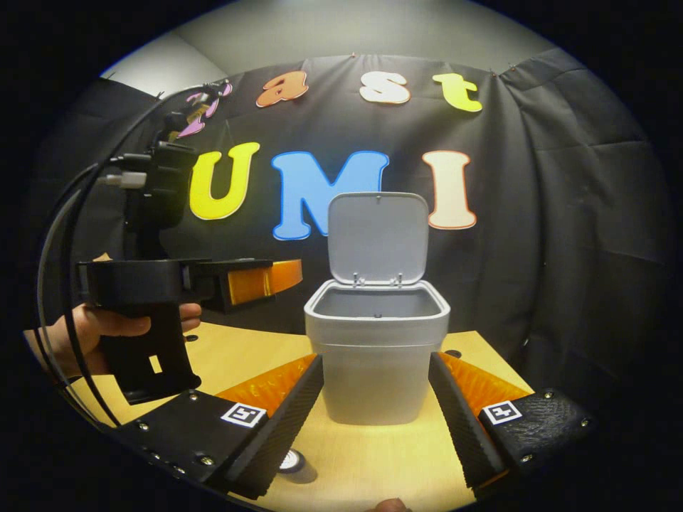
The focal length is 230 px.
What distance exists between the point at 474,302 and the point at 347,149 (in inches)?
28.26

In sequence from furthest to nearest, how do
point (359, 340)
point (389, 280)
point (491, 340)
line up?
1. point (491, 340)
2. point (389, 280)
3. point (359, 340)

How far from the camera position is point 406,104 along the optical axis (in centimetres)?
60.8

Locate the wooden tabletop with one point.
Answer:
(383, 455)

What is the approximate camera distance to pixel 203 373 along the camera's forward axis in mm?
423

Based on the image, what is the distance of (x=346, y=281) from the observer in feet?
1.517

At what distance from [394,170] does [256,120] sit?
0.545 meters

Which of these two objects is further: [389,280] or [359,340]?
[389,280]

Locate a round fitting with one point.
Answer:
[291, 461]

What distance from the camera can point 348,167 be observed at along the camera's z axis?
0.643 m

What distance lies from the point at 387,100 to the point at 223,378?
1.077 m

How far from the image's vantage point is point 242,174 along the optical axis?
654 millimetres

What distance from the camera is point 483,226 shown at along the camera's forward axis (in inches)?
24.98

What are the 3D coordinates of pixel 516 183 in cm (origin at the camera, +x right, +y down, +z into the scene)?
(60.4, -30.5, 58.2)

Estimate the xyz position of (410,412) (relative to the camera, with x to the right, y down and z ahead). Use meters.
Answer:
(0.107, 0.314, 0.295)

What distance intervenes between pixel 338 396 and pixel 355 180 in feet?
2.031

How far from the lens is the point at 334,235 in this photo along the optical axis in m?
0.441

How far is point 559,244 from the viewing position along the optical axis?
0.491 metres

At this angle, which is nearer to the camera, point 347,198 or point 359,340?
point 359,340

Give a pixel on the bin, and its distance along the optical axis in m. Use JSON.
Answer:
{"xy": [376, 370], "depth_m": 0.280}
